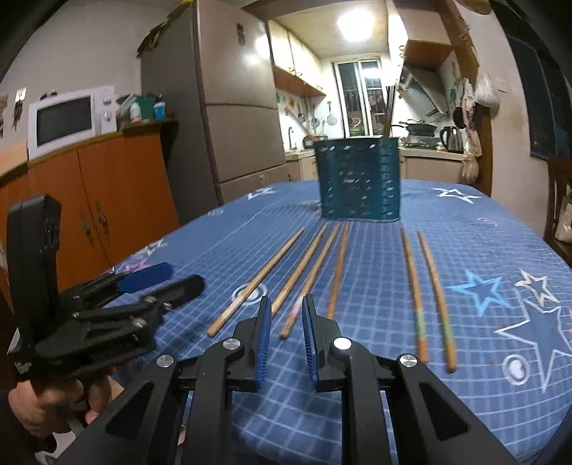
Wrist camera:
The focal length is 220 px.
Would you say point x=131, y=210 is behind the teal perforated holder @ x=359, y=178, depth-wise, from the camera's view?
yes
